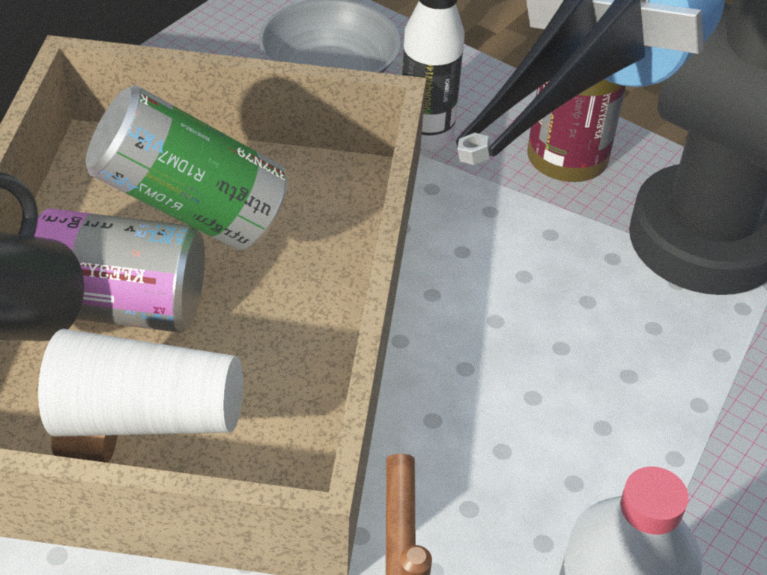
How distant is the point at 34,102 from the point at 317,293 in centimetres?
25.8

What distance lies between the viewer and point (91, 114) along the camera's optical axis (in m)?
1.024

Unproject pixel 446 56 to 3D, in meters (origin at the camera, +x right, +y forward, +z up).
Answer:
(0.048, 0.962, 0.177)

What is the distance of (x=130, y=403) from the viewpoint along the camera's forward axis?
2.401 feet

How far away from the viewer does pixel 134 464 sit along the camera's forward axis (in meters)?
0.803

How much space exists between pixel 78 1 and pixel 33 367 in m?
0.423

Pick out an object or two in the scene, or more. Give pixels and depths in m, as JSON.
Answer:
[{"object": "nut", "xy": [473, 148], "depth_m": 0.529}, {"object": "can", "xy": [186, 168], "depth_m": 0.810}]

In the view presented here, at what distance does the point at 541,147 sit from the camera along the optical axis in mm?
999

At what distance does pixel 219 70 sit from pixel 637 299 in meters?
0.364

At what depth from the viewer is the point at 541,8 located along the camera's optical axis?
61.7 centimetres

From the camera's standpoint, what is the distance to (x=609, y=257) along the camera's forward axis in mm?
950

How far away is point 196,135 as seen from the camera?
81.7 cm

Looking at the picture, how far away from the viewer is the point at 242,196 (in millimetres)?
829

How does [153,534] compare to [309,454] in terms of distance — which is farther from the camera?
[309,454]

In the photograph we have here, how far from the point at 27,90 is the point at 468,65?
38.3cm

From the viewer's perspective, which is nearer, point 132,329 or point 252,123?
point 132,329

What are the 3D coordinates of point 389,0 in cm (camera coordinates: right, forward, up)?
(1.3, 249.6, 57.1)

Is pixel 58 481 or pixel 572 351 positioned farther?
pixel 572 351
